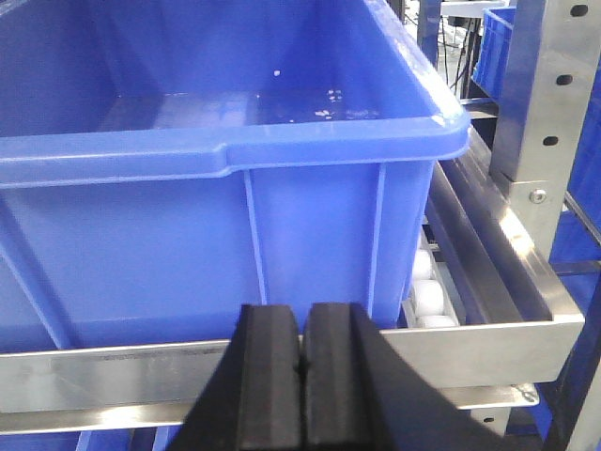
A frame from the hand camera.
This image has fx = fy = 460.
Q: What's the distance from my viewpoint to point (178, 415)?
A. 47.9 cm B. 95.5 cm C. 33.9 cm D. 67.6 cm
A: C.
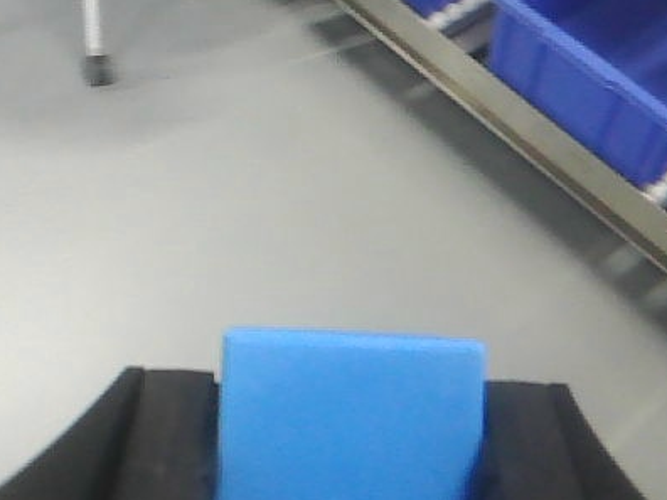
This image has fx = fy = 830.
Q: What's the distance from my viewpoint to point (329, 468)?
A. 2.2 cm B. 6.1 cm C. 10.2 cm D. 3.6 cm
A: C.
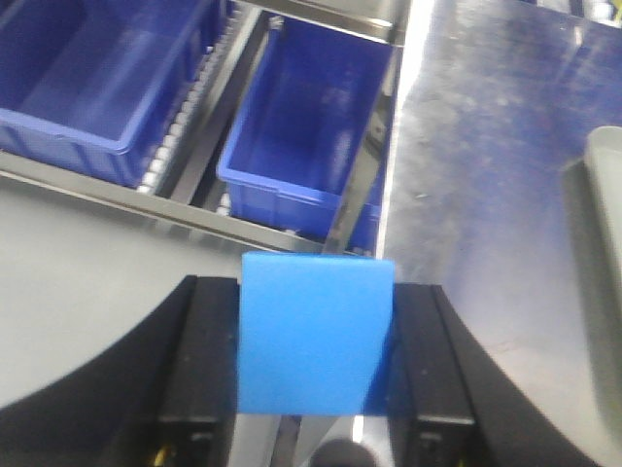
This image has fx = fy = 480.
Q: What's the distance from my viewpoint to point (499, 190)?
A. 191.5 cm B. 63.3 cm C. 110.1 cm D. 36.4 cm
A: D.
